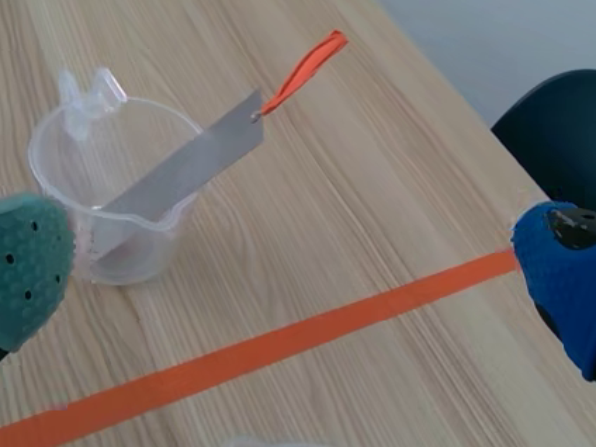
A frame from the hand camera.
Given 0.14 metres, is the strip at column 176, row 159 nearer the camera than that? No.
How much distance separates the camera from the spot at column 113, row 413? Roughly 0.311 metres.
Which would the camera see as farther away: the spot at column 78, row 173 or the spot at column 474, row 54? The spot at column 474, row 54, I'd say.
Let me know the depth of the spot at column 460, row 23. About 1.061 metres from the camera.
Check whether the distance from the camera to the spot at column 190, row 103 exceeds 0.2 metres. Yes.
